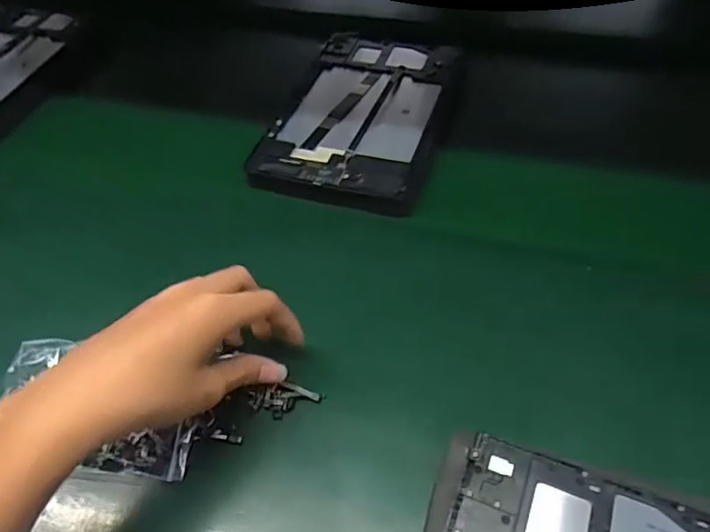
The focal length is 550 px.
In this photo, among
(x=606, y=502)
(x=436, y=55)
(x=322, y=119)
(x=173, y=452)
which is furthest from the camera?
(x=436, y=55)

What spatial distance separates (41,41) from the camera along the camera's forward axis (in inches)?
26.94

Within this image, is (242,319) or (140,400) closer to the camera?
(140,400)

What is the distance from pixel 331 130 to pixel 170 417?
31.9 cm

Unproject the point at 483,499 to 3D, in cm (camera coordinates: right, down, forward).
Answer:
(6.7, 12.2, 28.8)

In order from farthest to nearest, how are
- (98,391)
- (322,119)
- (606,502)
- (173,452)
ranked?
(322,119), (173,452), (606,502), (98,391)

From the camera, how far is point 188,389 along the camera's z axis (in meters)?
0.287

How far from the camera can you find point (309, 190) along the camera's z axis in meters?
0.473

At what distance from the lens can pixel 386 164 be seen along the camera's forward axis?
0.480m

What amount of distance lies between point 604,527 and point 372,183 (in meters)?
0.297

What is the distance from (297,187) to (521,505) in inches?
11.98

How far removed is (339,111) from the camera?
540 mm

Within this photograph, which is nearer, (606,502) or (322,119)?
(606,502)

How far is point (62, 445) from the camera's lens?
0.800 feet

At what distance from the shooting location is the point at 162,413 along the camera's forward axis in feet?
0.919

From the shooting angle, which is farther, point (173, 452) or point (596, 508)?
point (173, 452)

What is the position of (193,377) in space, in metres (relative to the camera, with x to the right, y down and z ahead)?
(-0.085, 0.058, 0.290)

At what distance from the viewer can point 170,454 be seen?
1.074ft

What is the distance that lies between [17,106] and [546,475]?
2.036 feet

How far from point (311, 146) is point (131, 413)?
1.007 ft

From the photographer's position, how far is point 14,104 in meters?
0.595

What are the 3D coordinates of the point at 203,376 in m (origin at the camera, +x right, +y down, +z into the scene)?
(-0.081, 0.059, 0.296)
